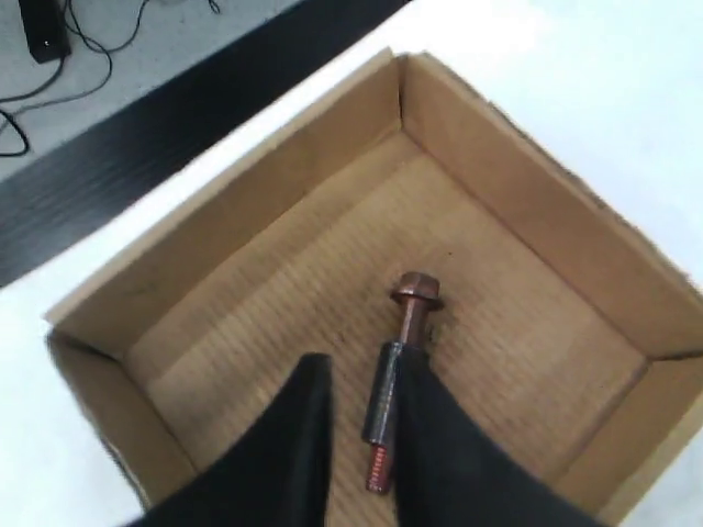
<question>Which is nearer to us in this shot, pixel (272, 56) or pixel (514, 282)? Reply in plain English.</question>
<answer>The closer one is pixel (514, 282).</answer>
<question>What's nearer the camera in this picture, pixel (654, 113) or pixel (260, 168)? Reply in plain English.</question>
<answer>The closer one is pixel (260, 168).</answer>
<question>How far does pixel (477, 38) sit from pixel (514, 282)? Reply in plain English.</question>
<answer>Around 11.4 centimeters.</answer>
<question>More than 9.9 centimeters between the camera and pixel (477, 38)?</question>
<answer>Yes</answer>
